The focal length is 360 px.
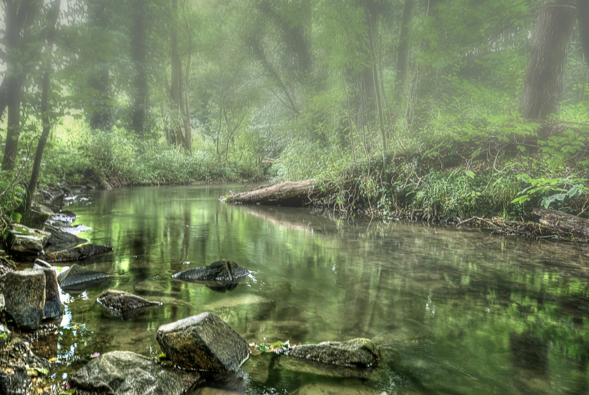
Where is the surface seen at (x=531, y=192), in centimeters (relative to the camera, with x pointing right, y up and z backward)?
(423, 8, -643)

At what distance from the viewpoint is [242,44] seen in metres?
19.7

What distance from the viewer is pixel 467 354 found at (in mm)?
2336

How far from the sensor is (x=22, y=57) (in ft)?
16.9

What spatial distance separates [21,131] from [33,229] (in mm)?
1578

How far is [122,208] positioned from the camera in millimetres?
9516

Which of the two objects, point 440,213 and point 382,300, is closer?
point 382,300

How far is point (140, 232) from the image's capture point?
20.9 feet

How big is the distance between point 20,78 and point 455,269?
669cm

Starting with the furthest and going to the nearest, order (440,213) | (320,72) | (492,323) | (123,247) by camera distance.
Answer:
(320,72)
(440,213)
(123,247)
(492,323)

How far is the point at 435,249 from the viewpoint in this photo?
17.6 ft

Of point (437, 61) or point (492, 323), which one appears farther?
point (437, 61)

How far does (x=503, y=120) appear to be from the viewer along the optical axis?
765 centimetres

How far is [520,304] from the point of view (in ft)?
10.8

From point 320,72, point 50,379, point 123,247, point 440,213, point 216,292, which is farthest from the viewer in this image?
point 320,72

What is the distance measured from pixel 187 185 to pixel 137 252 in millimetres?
15998

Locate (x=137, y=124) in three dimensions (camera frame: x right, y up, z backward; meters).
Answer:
(-8.97, 4.19, -20.64)

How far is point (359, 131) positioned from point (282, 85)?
8836 millimetres

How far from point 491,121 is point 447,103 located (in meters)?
3.52

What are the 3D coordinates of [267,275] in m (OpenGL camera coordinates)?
(-0.30, -0.87, -4.01)

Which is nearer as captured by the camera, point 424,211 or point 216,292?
point 216,292

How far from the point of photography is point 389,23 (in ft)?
47.0

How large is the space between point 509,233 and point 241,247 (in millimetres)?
4871
